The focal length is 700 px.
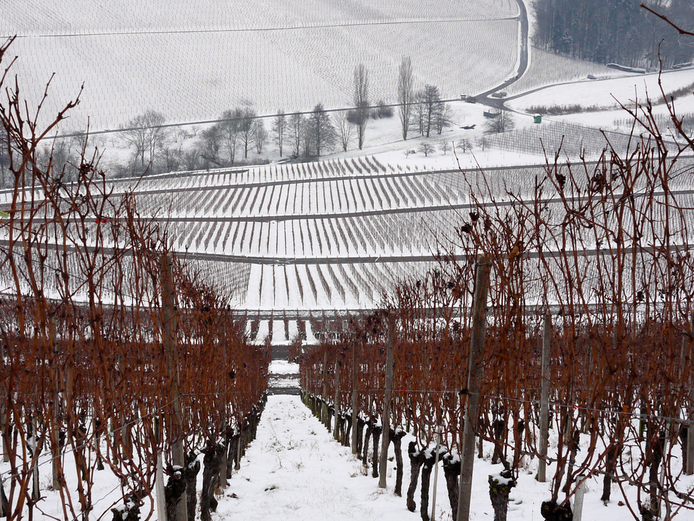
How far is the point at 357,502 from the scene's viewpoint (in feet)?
32.6

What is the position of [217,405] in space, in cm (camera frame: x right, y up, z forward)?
(-197, -218, 1073)

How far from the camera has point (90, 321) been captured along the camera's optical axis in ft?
16.6

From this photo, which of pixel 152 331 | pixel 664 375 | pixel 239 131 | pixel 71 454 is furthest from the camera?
pixel 239 131

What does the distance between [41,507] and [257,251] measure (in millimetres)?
37479

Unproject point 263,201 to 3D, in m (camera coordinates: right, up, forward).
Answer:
(-6.96, 4.89, 57.87)

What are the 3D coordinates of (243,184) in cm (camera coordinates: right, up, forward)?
(-931, 686, 6254)

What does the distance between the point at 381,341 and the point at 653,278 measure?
13.9 meters

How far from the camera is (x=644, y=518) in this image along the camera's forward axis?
4636 millimetres

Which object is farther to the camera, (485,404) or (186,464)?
(485,404)

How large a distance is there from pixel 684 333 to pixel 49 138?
79807mm

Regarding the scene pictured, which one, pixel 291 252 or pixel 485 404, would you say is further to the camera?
pixel 291 252

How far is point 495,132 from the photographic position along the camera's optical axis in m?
76.6

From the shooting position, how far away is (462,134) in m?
78.7

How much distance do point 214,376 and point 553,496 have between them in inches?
248

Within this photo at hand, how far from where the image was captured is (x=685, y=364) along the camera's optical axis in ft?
16.8

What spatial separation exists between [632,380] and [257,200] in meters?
54.3

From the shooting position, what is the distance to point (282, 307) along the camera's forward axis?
3929 centimetres

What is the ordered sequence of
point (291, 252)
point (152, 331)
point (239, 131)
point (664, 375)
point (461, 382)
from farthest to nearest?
point (239, 131) > point (291, 252) > point (461, 382) > point (152, 331) > point (664, 375)

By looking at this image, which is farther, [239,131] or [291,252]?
[239,131]

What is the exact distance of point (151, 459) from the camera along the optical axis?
256 inches

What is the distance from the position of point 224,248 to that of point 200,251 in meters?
1.85

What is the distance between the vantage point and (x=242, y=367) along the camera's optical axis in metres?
14.8
